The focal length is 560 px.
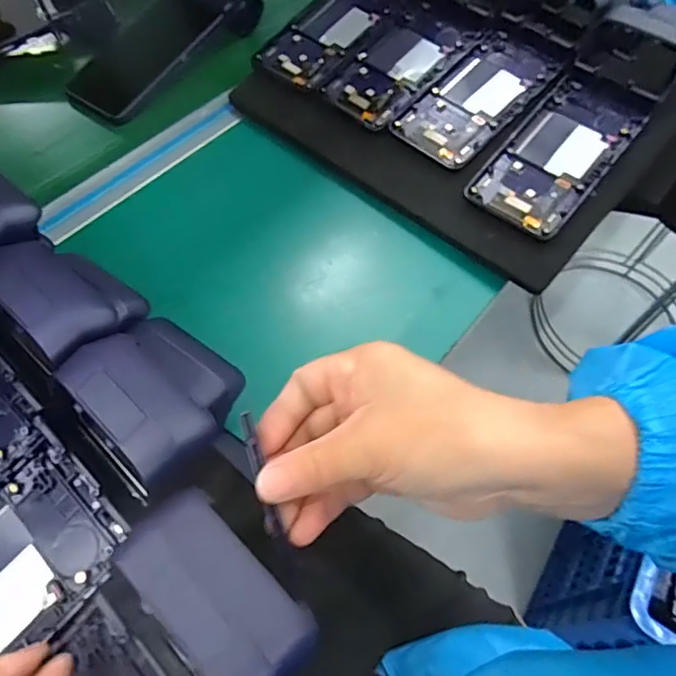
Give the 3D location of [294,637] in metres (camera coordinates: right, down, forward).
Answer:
(-0.016, 0.107, 0.200)

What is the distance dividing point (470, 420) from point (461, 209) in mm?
284

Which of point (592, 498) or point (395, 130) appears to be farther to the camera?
point (395, 130)

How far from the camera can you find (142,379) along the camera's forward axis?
10.17 inches

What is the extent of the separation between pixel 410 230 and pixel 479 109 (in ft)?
0.449

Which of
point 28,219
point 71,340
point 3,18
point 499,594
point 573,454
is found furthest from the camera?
point 499,594

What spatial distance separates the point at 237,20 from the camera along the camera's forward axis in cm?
60.2

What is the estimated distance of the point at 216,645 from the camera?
0.193m

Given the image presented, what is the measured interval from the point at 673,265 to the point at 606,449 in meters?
1.304

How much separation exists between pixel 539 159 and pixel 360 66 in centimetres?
19.3

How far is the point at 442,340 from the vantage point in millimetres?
430

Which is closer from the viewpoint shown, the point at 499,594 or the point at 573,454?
the point at 573,454

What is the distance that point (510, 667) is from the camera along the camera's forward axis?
23.9 cm

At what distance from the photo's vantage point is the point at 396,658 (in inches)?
15.10

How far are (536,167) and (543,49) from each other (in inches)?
5.24

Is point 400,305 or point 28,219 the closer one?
point 28,219

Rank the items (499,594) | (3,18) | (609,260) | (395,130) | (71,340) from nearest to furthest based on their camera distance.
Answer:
1. (71,340)
2. (395,130)
3. (3,18)
4. (499,594)
5. (609,260)

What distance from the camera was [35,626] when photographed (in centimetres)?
25.3

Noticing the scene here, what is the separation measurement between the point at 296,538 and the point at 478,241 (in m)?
0.298

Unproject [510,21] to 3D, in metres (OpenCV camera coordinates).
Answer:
(0.161, -0.297, 0.522)

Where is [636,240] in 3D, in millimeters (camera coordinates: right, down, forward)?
(757, -248, 1431)

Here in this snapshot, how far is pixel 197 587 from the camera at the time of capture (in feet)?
0.656

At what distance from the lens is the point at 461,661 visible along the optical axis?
35.7 cm
